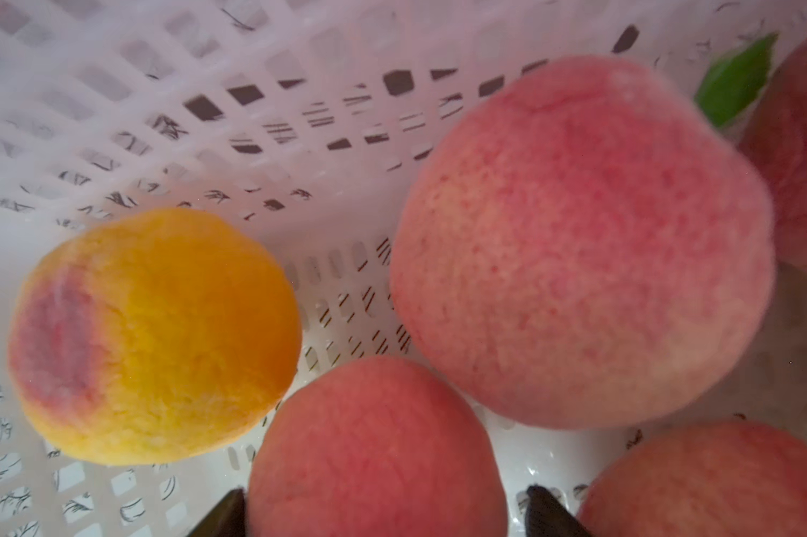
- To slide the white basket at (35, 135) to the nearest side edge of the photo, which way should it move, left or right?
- left
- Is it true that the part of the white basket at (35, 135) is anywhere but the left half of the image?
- no
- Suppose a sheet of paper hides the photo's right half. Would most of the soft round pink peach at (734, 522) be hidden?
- yes
